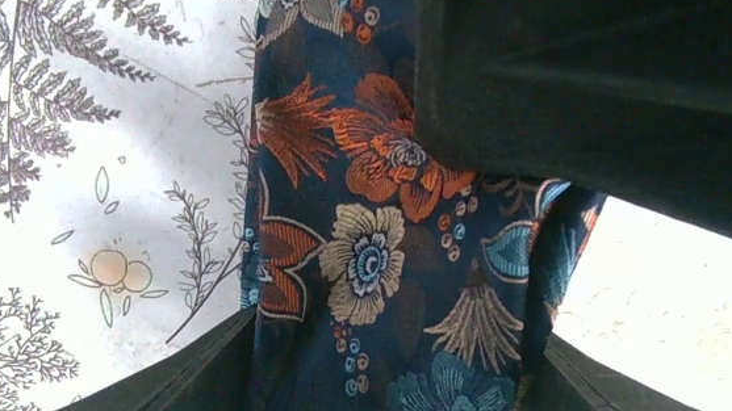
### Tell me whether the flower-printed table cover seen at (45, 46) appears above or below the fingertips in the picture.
In the picture, the flower-printed table cover seen at (45, 46) is above the fingertips.

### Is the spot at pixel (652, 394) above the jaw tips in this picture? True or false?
False.

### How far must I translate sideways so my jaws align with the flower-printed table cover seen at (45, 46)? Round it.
Roughly 8 cm to the left.

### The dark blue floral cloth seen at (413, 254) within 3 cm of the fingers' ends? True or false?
False

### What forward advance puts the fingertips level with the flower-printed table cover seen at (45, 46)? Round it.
5 cm ahead.

